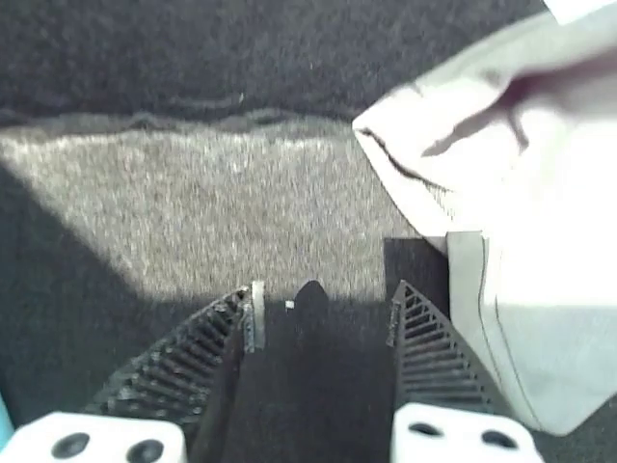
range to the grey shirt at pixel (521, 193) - 16.0 centimeters
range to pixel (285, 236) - 16.3 centimeters
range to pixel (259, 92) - 14.4 centimeters
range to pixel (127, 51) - 14.0 centimeters
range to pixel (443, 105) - 14.5 centimeters
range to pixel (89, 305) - 17.4 centimeters
